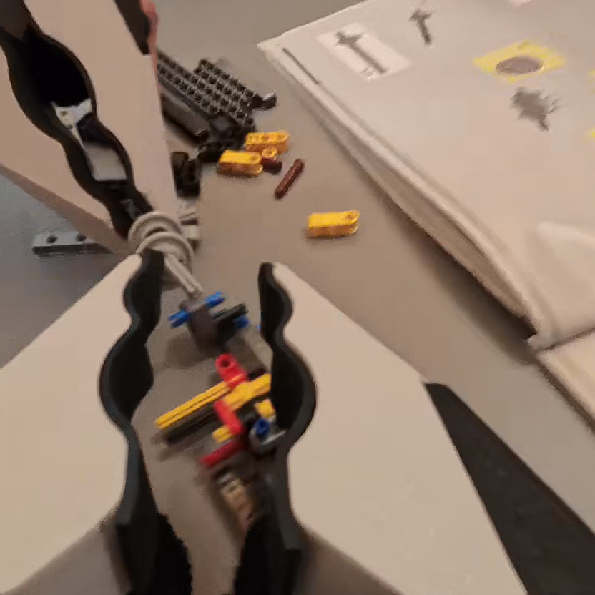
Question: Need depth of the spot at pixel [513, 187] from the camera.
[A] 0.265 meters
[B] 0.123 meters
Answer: A

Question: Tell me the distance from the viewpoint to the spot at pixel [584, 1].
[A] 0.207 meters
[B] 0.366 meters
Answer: B

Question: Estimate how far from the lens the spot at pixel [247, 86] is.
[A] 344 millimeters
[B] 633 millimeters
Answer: A

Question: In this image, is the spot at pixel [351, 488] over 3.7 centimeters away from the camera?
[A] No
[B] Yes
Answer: B

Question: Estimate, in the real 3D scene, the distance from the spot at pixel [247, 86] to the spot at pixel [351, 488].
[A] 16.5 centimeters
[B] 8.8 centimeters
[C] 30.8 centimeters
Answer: C

